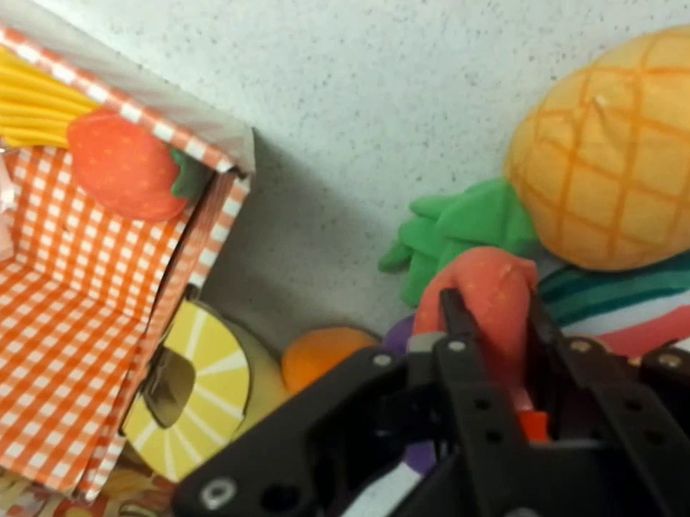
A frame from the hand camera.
is the camera less than 12cm away from pixel column 486, row 132
True or false? -> false
is the camera less than 48cm away from pixel column 47, row 171
True or false? -> true
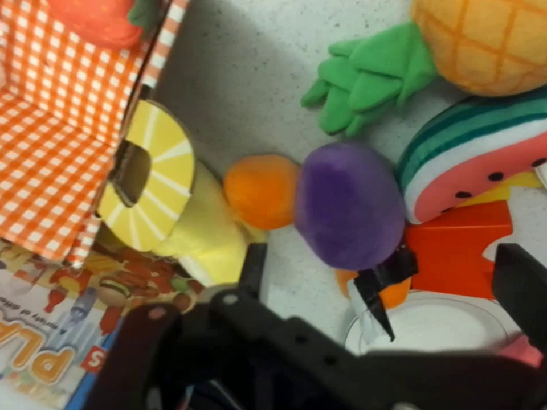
is the camera less than 32cm away from pixel column 537, row 17
True or false? -> true
is the camera less than 10cm away from pixel column 279, row 189
True or false? -> false
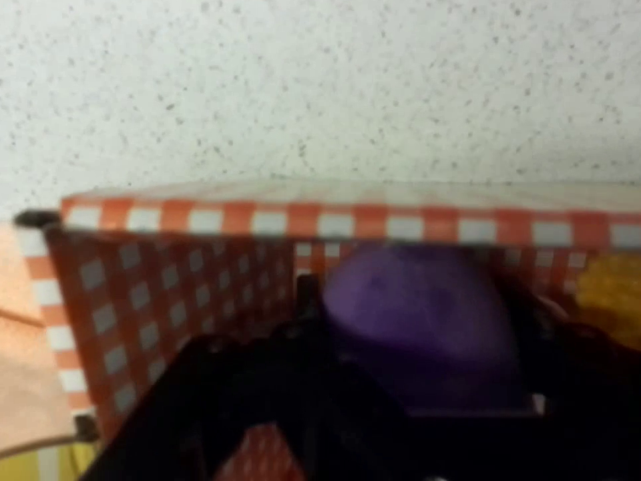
is the camera less than 10cm away from pixel column 308, row 180
True or false? -> false
is the camera less than 7cm away from pixel column 461, row 87
True or false? -> false
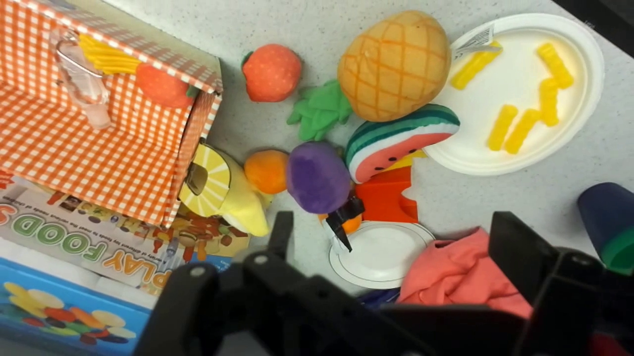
is the camera less than 20cm away from pixel column 614, row 184
True or false? -> false
is the camera less than 30cm away from pixel column 467, row 260
True or false? -> false
